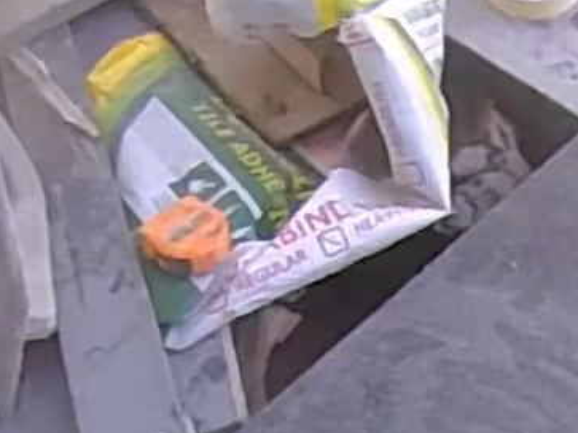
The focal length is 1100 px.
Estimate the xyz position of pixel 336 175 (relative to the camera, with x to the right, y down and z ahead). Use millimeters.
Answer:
(36, -31, 839)

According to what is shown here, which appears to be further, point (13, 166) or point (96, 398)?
point (13, 166)

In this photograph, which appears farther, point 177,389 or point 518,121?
point 518,121

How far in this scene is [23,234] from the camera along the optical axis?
830 mm

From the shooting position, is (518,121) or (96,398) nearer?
(96,398)

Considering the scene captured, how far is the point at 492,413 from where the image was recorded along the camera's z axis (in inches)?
28.34

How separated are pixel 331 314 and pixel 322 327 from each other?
0.043 feet

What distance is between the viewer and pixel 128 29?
1.040 meters

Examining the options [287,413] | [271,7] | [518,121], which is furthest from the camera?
[518,121]

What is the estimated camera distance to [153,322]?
77.5cm

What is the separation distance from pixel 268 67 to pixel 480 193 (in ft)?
0.695

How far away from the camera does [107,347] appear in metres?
0.768

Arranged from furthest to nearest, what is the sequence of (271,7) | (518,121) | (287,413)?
(518,121), (271,7), (287,413)

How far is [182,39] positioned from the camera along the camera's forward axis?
98.8cm

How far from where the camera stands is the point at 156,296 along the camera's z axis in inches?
31.74

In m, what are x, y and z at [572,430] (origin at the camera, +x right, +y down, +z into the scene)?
(0.184, 0.139, 0.706)

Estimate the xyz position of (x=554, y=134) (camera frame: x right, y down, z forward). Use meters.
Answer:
(0.222, -0.068, 0.909)

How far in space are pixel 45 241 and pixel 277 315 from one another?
0.186m

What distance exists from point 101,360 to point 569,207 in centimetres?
35.8

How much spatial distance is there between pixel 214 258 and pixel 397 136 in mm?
160

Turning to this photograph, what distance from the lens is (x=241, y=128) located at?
91.4cm

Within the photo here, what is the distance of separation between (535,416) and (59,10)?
557mm

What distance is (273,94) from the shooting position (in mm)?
933
